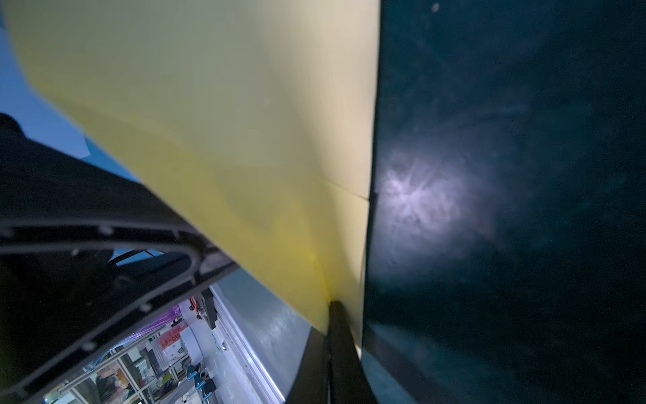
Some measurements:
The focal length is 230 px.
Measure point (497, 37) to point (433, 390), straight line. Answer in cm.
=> 8.8 cm
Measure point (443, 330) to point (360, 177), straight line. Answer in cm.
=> 4.5 cm
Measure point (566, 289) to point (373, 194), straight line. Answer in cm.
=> 4.0 cm
